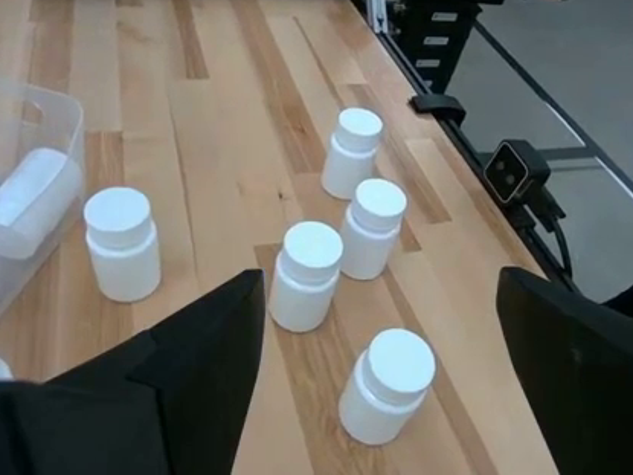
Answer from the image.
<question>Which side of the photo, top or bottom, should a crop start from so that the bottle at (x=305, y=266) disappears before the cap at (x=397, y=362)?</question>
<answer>top</answer>
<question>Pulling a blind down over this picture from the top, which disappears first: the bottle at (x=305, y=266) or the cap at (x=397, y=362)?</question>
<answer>the bottle</answer>
